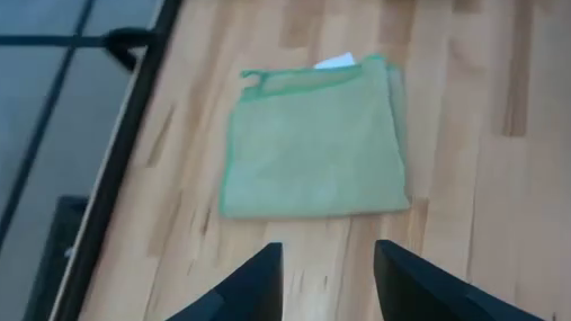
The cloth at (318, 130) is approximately 22.1 centimeters in width.
